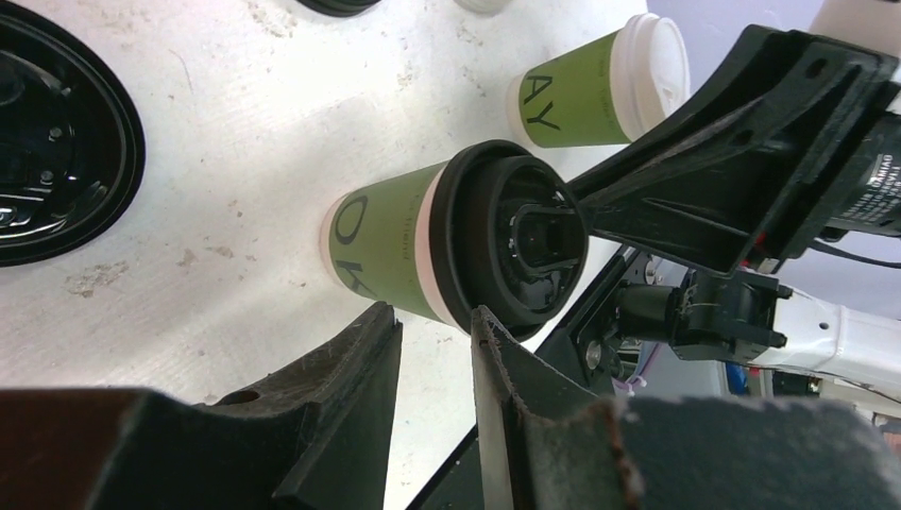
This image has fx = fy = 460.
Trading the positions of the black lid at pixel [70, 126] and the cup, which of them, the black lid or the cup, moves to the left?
The cup
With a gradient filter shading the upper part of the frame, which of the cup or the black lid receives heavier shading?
The black lid
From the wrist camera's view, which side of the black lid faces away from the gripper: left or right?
Left
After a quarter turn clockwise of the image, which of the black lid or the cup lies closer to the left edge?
The cup
